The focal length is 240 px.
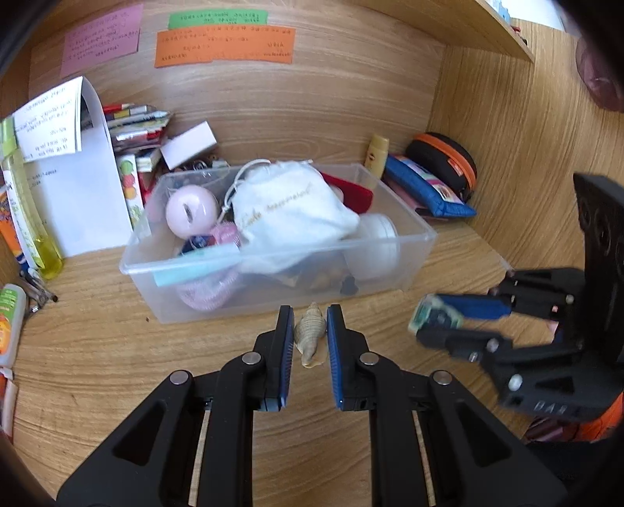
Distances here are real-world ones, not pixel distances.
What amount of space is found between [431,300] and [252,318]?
0.477 feet

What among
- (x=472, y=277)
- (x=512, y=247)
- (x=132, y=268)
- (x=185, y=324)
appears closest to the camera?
(x=132, y=268)

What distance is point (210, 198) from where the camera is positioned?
23.8 cm

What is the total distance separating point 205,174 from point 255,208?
0.388 ft

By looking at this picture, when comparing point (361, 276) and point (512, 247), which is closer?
point (361, 276)

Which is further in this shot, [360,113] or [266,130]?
[360,113]

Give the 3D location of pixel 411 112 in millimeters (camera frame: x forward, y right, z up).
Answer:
(409, 207, 292)

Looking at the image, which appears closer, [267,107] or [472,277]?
[472,277]

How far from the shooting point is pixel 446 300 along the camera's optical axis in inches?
5.61

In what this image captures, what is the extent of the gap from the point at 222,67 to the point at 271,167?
22.3 cm

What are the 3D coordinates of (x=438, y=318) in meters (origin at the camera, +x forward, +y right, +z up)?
(0.136, 0.082, -0.043)

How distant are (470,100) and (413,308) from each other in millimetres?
409

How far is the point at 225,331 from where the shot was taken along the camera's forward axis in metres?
0.185

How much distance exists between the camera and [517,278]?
13.7 centimetres

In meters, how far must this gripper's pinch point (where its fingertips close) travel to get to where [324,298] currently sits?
0.089

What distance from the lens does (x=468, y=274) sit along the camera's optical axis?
0.938ft

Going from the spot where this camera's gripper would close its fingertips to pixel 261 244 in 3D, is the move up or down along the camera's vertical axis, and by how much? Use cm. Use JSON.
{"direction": "up", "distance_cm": 4.1}

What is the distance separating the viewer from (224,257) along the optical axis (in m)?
0.147

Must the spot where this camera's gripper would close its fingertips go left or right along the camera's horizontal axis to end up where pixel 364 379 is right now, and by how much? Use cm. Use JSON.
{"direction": "right", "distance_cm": 1.8}

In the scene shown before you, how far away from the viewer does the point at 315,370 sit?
0.560ft

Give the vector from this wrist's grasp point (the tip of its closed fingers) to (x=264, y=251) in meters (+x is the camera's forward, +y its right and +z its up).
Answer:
(0.025, -0.031, 0.035)

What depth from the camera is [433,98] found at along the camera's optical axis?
395 mm

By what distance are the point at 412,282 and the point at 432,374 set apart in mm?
181

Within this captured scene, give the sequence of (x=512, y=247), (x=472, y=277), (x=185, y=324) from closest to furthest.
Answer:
1. (x=185, y=324)
2. (x=472, y=277)
3. (x=512, y=247)

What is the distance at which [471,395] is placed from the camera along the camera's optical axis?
5.5cm

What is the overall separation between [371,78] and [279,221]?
353 millimetres

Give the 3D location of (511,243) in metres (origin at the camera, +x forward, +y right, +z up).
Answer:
(0.314, 0.352, 0.014)
